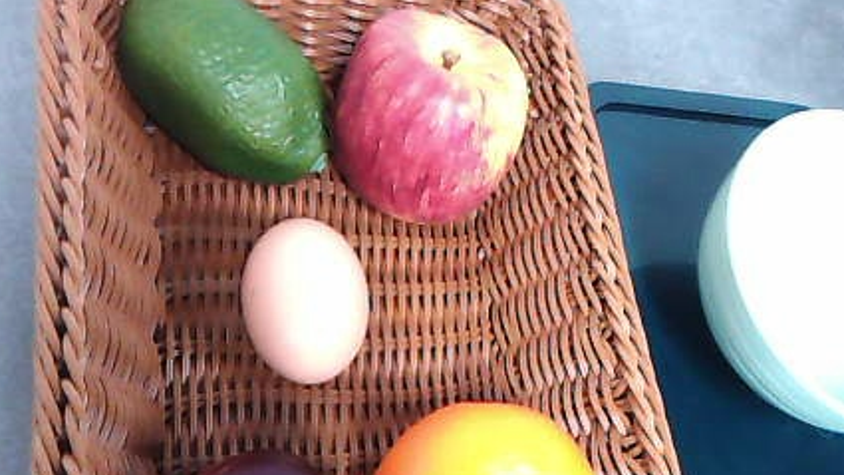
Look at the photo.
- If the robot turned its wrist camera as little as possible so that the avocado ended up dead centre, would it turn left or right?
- left
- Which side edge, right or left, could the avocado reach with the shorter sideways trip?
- left
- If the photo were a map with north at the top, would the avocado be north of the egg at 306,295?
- yes
